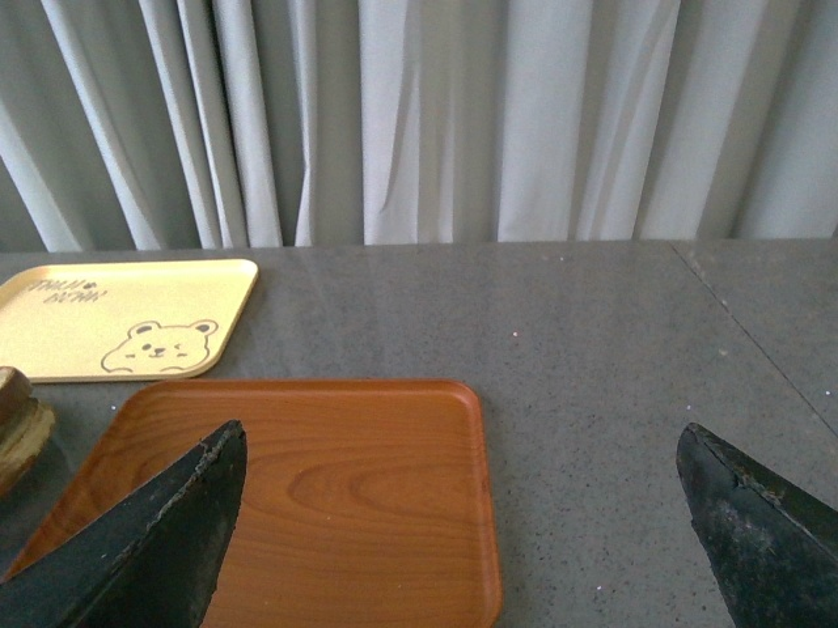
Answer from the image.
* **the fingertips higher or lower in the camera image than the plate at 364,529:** Higher.
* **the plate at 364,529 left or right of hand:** Left.
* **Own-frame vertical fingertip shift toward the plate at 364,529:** Down.
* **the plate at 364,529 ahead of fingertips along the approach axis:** 15.7 centimeters.
